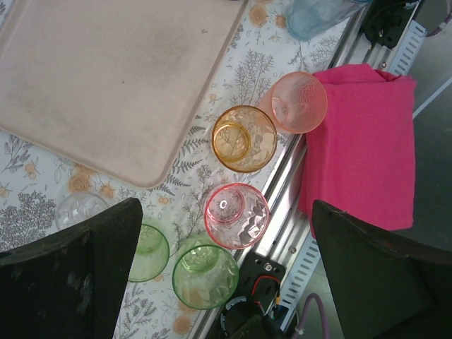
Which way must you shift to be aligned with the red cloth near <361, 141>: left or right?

Right, judging by the image.

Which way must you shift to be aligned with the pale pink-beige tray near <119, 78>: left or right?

Left, judging by the image.

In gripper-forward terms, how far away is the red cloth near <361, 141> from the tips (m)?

Something like 0.221 m.

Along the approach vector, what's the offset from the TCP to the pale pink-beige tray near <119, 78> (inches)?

10.6 in more.

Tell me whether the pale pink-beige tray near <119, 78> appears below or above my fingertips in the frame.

The pale pink-beige tray near <119, 78> appears above the fingertips in the frame.

